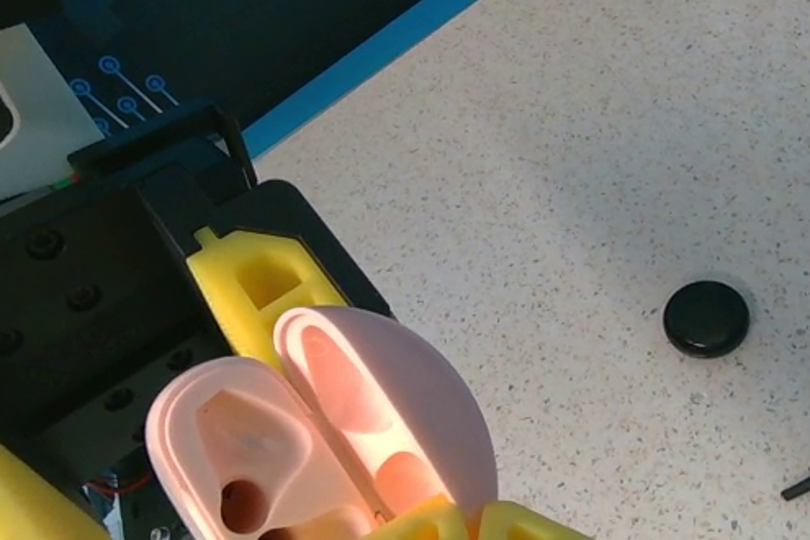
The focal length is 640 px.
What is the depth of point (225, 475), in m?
0.10
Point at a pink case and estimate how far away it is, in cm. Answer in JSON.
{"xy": [280, 467], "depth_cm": 10.4}
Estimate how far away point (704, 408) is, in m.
0.37
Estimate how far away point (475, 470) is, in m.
0.09
